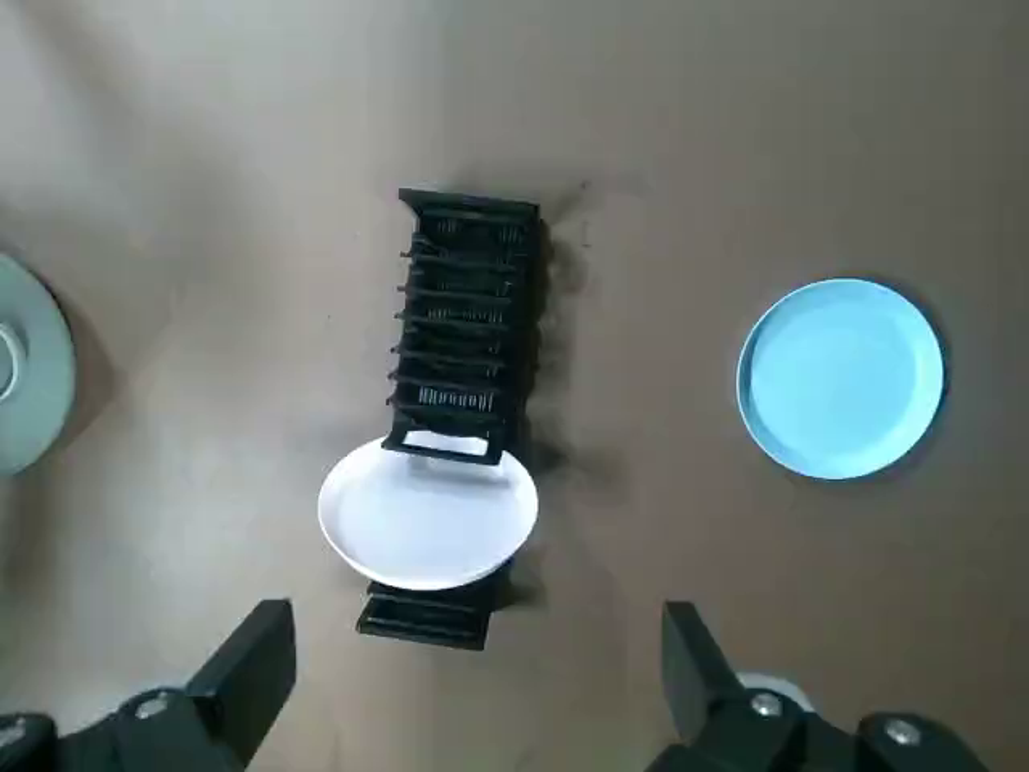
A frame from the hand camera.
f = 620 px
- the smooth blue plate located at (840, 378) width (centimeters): 18.6
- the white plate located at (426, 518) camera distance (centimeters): 54.3
